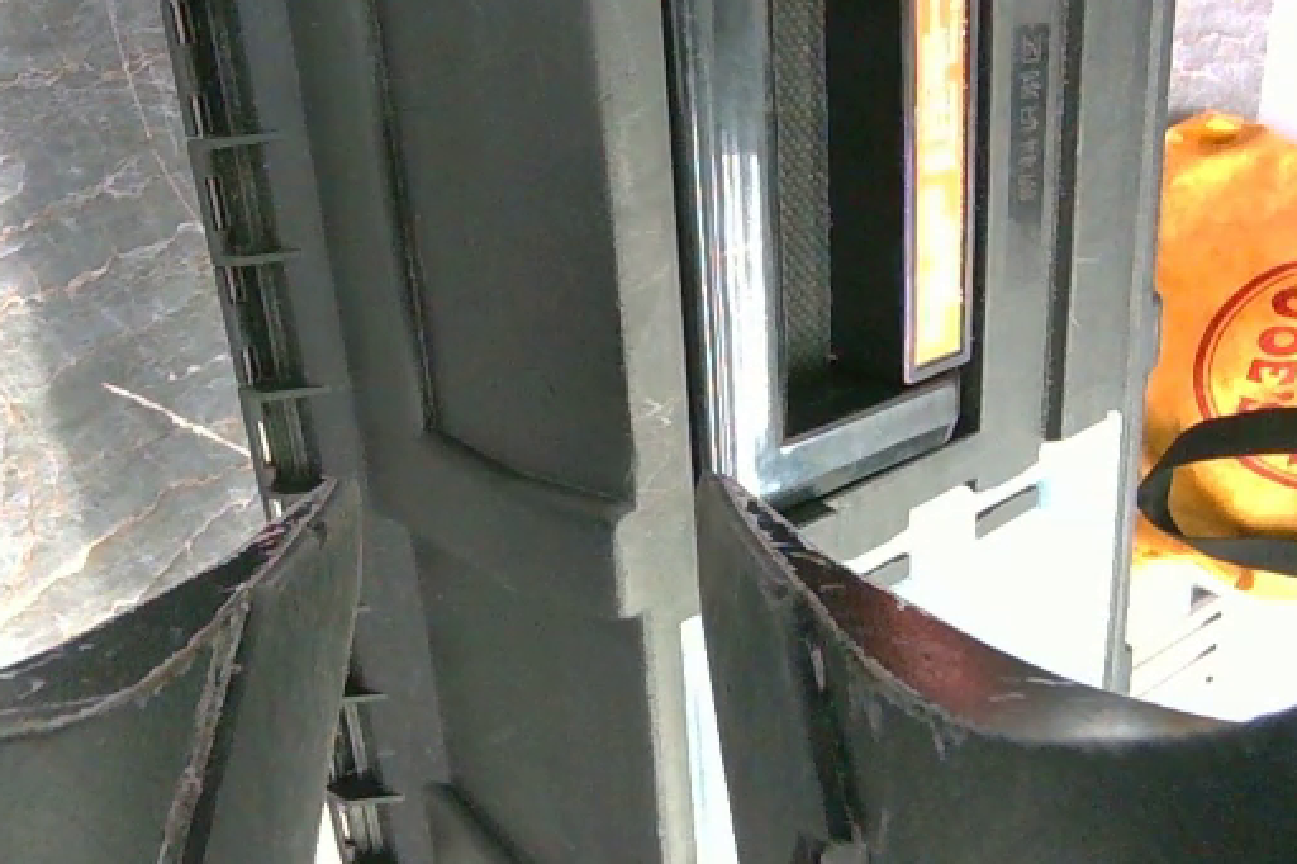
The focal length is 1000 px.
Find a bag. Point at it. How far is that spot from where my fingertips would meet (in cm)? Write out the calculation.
Where the fingertips would meet: at (526, 501), depth ~ 14.9 cm
Bag: at (1237, 495), depth ~ 58.2 cm
Ahead = object depth - fingertip depth = 58.2 - 14.9 = 43.3 cm
Right of the fingertips ~ 41.6 cm
Down from the fingertips ~ 5.5 cm
Distance = sqrt(ahead**2 + right**2 + down**2) = sqrt(43.3**2 + 41.6**2 + 5.5**2) = 60.3 cm
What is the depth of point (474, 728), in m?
0.215
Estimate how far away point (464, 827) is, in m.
0.227
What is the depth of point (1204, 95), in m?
0.632
